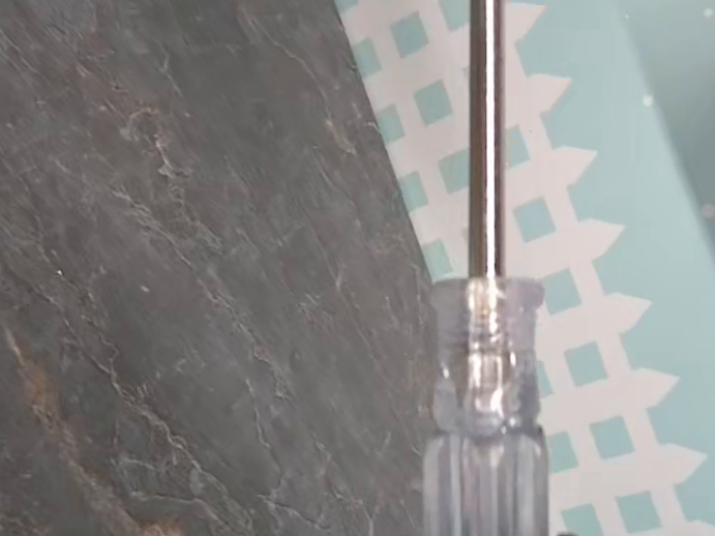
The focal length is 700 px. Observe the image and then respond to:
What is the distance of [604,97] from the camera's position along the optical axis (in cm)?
52.1

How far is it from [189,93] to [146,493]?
0.202m

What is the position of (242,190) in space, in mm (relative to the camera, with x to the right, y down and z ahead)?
(-63, -44, 424)

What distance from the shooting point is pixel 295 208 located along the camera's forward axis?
0.459m

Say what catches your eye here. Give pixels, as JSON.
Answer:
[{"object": "screwdriver", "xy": [485, 30]}]

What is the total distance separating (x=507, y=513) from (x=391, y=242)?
1.546ft

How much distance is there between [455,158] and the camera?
1.949 feet

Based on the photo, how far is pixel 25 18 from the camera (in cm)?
34.2

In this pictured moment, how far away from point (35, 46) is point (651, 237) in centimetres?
42.2

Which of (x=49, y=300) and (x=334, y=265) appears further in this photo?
(x=334, y=265)

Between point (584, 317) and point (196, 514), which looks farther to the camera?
point (584, 317)

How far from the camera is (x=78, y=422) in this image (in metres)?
0.310

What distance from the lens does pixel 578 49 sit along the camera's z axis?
1.722 feet

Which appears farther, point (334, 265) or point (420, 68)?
point (420, 68)

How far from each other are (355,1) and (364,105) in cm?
11.2

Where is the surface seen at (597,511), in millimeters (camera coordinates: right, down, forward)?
(204, 190, 578)

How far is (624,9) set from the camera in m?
0.502

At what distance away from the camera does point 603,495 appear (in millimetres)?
573
